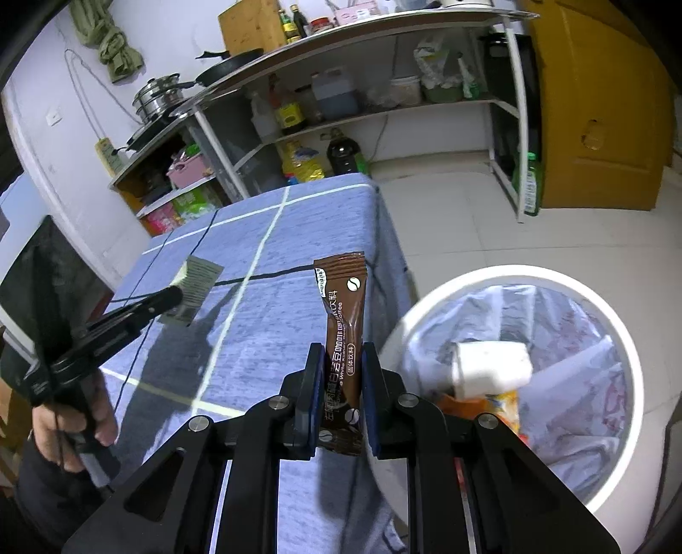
(1) In terms of distance to the camera, which is greater: the brown coffee sachet located at (343, 307) or the bin located at (512, 281)?
Solution: bin
(2) In terms of distance to the camera, which is greater: the blue cloth-covered table located at (273, 298) or pixel (368, 331)?
Solution: blue cloth-covered table located at (273, 298)
(3) In terms of distance to the camera, which is greater: pixel (390, 373) or pixel (476, 187)?
Solution: pixel (476, 187)
